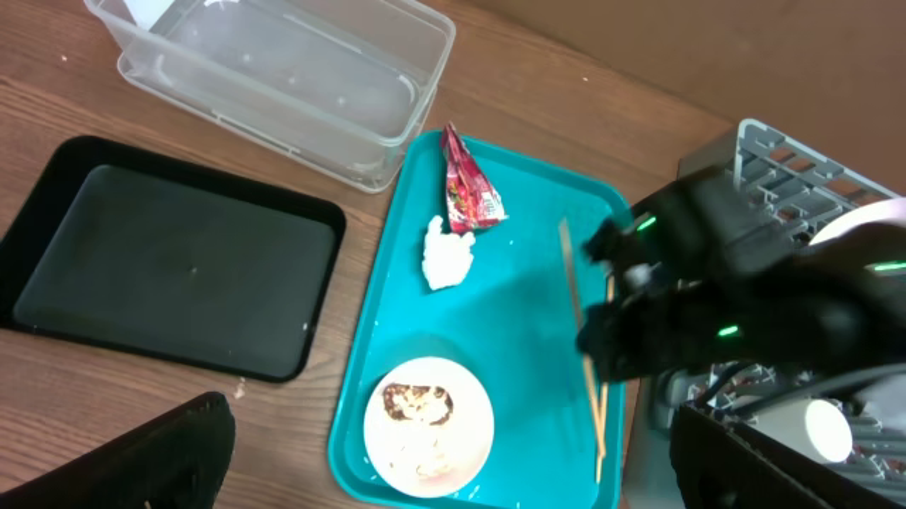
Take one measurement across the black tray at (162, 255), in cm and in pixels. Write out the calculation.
Physical span ≈ 19.1 cm
Opposite edges: (148, 356), (188, 162)
Span in the image = sqrt((188 - 148)^2 + (356 - 162)^2) = 198 px
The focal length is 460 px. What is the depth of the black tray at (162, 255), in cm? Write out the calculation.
Depth = focal length * physical span / span in the image = 460 * 19.1 / 198 = 44.4 cm
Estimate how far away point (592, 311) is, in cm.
37.9
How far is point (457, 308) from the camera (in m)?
0.509
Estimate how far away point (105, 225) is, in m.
0.440
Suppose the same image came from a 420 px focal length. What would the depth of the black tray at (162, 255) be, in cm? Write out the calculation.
Depth = focal length * physical span / span in the image = 420 * 19.1 / 198 = 40.5 cm
